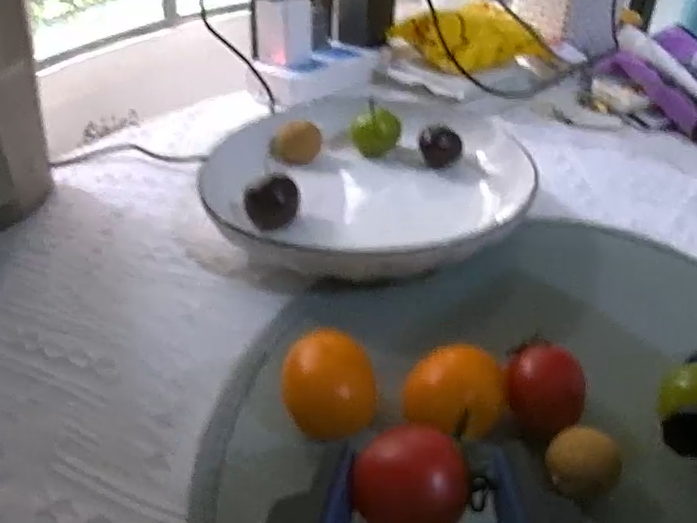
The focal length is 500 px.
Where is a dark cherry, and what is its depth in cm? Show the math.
Pixel: (271, 202)
Endpoints: (247, 214), (299, 191)
Apparent size = √((299 - 247)² + (214 - 191)²) = 57 px
Physical size ≈ 2.7 cm
Distance = focal length × physical size / apparent size = 500 × 2.7 / 57 = 23.7 cm
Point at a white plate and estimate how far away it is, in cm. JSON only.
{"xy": [390, 216], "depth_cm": 25.4}
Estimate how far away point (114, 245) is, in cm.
23.2
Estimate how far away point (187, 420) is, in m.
0.169
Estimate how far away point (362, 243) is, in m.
0.235
